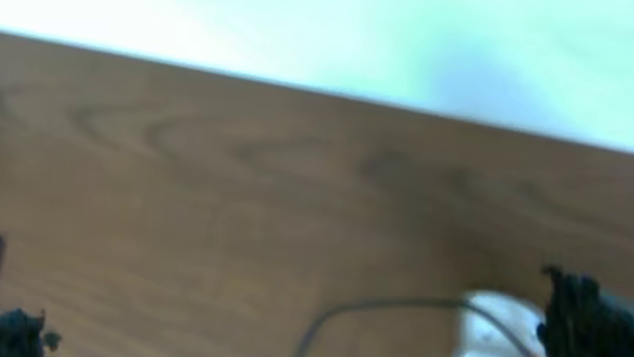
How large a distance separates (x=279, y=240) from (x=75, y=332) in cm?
20.3

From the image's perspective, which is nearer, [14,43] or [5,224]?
[5,224]

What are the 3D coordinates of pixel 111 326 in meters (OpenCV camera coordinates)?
(-0.185, 0.133, 0.449)

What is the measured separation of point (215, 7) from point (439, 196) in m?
0.308

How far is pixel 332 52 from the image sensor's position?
0.548 metres

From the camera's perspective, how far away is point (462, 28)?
49.1 cm

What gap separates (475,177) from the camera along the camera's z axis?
21.79 inches

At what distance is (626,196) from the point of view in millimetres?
554

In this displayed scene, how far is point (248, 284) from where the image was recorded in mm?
478

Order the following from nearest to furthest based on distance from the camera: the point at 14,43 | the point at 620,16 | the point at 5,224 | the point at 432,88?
the point at 620,16 → the point at 5,224 → the point at 432,88 → the point at 14,43

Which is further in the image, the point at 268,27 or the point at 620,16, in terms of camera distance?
the point at 268,27

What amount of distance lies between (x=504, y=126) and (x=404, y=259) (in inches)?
8.14

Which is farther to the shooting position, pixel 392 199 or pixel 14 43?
pixel 14 43

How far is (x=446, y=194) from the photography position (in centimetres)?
54.0

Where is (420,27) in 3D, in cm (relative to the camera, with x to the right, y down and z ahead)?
(10.0, -14.8, 49.8)

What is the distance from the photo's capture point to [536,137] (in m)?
0.585

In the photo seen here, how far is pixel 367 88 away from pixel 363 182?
116 millimetres

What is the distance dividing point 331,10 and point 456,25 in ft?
0.397

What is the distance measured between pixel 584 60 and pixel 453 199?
0.180 m

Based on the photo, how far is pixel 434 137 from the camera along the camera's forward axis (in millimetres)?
576

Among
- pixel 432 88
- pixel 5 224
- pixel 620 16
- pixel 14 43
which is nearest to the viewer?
pixel 620 16

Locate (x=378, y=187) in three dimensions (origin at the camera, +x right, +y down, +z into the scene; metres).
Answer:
(0.063, 0.008, 0.540)

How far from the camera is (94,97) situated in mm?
575
